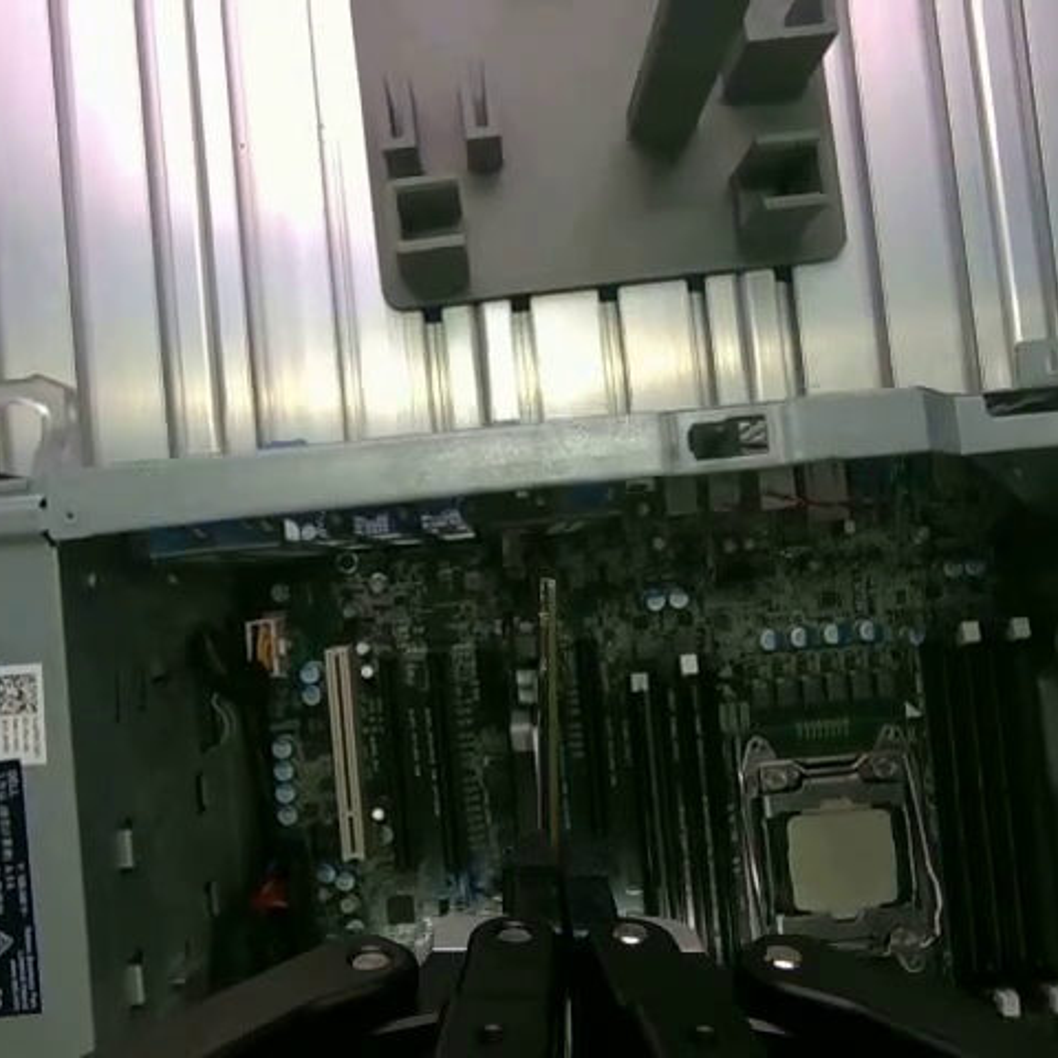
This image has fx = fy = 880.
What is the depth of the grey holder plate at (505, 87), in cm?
36.7
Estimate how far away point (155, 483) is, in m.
0.218
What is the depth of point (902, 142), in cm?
39.3
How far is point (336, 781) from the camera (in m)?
0.351
